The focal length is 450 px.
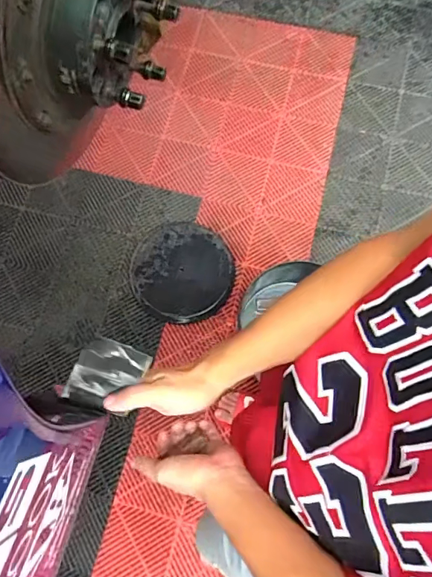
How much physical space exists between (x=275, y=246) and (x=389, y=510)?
122.9 centimetres

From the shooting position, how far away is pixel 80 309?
143.2 centimetres

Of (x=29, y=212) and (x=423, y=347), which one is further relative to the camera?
(x=29, y=212)

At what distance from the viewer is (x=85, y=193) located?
4.957ft

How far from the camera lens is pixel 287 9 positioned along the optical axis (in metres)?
1.700

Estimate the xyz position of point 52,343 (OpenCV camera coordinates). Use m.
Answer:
(-0.526, 0.172, 1.410)

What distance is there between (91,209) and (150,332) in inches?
18.83

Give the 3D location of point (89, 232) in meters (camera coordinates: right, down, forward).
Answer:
(-0.438, -0.195, 1.504)

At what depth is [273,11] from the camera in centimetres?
169.2

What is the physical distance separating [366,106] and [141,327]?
1.101 m

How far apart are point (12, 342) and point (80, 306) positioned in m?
0.244

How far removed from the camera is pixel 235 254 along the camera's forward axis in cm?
148.8

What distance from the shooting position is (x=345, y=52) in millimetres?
1689

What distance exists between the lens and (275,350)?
0.476 meters

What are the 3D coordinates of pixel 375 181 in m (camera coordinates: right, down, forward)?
(0.535, -0.368, 1.570)

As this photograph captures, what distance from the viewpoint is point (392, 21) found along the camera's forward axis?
5.562 ft

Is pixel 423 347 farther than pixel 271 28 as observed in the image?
No

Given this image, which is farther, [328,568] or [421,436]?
[328,568]

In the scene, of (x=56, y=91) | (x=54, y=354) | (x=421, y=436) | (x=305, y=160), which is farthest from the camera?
(x=305, y=160)

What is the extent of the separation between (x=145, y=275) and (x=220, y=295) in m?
0.247

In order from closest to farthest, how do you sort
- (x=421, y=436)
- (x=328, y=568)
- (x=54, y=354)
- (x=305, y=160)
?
1. (x=421, y=436)
2. (x=328, y=568)
3. (x=54, y=354)
4. (x=305, y=160)

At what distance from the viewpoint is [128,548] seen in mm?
1276

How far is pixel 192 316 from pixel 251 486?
96.6 centimetres
